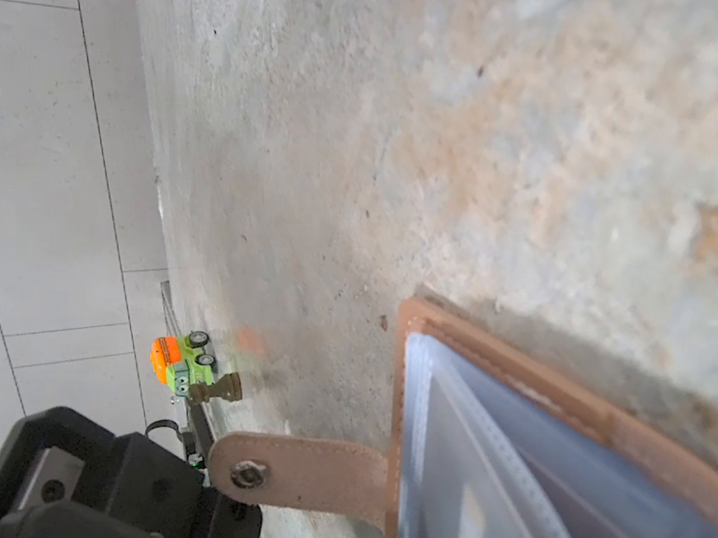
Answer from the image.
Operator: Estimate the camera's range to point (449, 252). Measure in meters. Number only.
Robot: 0.104
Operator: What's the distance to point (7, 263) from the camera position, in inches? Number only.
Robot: 25.9
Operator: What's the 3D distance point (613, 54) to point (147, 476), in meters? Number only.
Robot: 0.158
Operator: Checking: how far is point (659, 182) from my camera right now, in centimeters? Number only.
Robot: 6.1
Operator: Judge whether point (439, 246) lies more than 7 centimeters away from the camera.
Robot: Yes
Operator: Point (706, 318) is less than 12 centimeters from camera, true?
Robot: Yes
